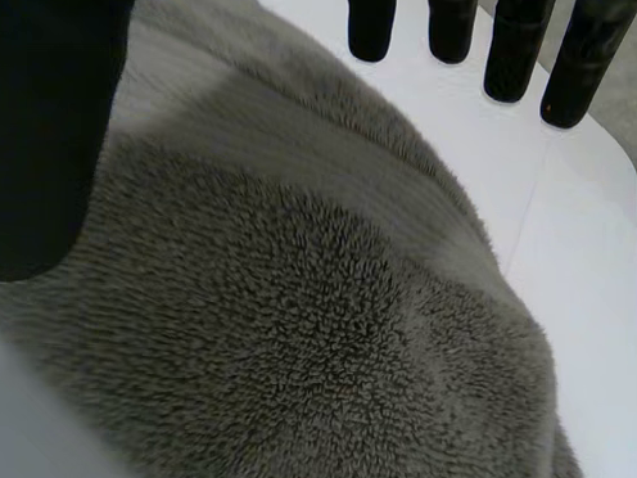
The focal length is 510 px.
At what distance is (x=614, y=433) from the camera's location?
270 mm

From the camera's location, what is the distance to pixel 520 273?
0.309m

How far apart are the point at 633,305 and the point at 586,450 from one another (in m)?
0.164

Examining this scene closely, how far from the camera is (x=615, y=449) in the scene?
0.264 m

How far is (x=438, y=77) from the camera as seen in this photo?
1.324 feet

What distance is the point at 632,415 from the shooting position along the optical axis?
0.287 meters

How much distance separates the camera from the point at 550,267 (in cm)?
33.3

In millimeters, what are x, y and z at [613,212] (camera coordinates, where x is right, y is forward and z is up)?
(273, 450, 24)

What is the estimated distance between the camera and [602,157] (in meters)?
0.527

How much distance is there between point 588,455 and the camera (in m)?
0.249

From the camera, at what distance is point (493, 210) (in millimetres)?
334

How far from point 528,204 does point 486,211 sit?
58 mm

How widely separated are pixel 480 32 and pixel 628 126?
0.723 feet

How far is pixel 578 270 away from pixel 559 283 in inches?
1.40

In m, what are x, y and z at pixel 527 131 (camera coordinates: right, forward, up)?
(0.188, 0.443, 0.097)

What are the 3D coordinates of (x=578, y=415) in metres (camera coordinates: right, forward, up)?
(0.140, 0.262, -0.095)

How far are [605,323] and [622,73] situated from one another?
14.42 inches

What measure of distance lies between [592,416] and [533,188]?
0.591 feet
